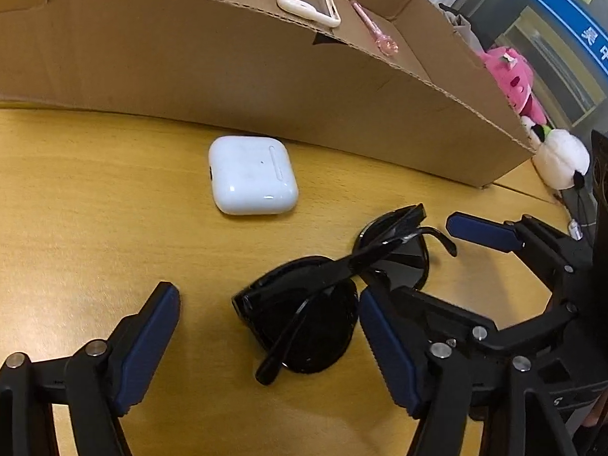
- Locate an open brown cardboard box and estimate the distance from the camera (cm).
- [218, 71], 12 cm
- At which pixel can you see a pink pen, and how far away, in cm?
- [376, 29], 32 cm
- Locate a yellow wooden table with one point.
- [21, 209]
- Does the photo show a white rounded earbud case?
- yes
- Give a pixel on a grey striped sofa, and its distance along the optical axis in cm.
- This image doesn't seem to have a grey striped sofa in it.
